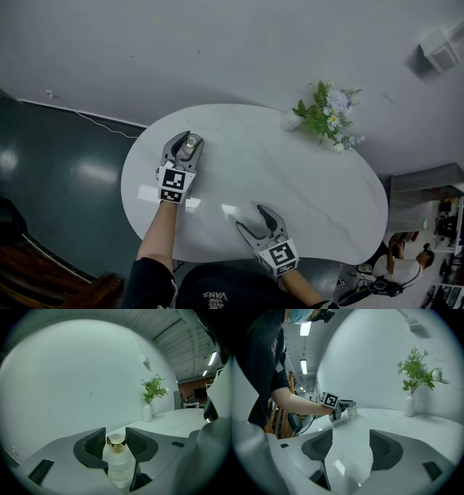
Along the camera's viewing axis, the gold cap at (x=116, y=440) is 8.5 centimeters out.
From where the picture was taken, the vase at (x=147, y=412) is about 34.6 centimeters away.
The scene depth at the spot at pixel (x=115, y=351) is 35.9 centimeters.
The distance from the camera to the spot at pixel (x=165, y=421) is 30.0 centimeters.
